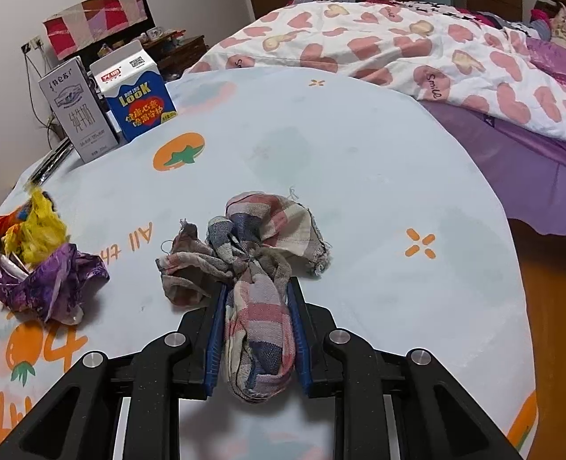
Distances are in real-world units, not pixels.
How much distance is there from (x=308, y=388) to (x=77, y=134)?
0.351 meters

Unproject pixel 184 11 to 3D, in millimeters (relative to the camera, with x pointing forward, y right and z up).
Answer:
(2096, -975, 2332)

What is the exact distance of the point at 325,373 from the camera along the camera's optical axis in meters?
0.069

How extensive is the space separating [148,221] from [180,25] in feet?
9.903

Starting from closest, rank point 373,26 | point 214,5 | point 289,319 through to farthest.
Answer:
point 289,319 → point 373,26 → point 214,5

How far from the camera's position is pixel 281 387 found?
0.270 feet

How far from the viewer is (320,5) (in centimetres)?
86.8

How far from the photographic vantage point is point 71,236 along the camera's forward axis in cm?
19.2

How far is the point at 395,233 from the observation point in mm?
139

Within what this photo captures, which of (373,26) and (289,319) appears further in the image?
(373,26)

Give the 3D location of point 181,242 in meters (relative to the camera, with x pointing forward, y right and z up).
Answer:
(0.123, -0.048, -0.006)

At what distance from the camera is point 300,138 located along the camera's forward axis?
0.696ft

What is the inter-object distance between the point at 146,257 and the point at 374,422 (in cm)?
16.1

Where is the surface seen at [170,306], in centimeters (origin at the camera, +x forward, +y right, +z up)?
(13.8, -6.1, -4.3)

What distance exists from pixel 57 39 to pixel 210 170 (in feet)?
6.663

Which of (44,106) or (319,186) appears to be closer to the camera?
(319,186)

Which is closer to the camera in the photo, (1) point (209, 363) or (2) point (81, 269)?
(1) point (209, 363)

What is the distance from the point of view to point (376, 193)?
161 millimetres

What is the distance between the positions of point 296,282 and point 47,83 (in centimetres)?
33.3

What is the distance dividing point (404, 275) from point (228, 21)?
388.5cm

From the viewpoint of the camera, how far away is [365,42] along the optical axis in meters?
0.603

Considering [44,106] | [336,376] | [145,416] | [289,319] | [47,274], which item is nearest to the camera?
[145,416]

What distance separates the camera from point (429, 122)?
20.0 centimetres
